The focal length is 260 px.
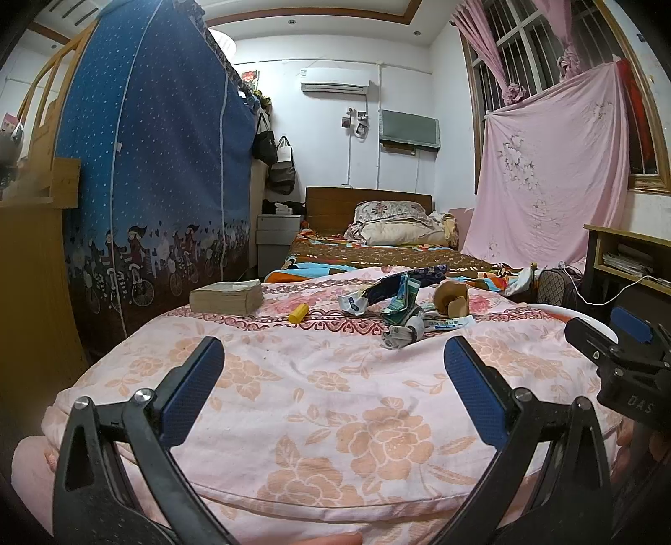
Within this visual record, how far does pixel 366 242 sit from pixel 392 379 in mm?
2026

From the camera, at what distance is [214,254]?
1.250 meters

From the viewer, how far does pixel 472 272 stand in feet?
3.969

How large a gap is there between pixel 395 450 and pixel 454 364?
7.4 cm

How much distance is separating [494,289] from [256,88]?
10.404 feet

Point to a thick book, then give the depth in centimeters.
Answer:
(227, 298), 34.0 centimeters

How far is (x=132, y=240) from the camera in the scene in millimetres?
634

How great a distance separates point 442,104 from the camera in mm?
2368

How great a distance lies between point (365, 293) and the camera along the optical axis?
0.328 metres

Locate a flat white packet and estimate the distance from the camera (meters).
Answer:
(449, 324), 0.296 meters

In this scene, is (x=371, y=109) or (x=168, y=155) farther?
(x=371, y=109)

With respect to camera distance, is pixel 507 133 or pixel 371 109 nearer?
pixel 507 133

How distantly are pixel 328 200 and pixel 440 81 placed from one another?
2074mm

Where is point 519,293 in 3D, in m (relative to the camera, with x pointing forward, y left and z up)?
(0.856, -0.779, -0.107)

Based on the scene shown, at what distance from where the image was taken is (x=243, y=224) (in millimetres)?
1753

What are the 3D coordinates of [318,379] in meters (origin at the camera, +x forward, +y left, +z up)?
(0.208, 0.011, -0.097)

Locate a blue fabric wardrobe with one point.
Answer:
(147, 168)

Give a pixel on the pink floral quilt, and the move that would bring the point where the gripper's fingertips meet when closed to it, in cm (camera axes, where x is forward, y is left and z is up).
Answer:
(336, 419), offset (1.8, -0.4, -6.5)

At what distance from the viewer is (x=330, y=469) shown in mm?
111

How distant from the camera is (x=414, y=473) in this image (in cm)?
10.2

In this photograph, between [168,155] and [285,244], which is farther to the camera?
[285,244]
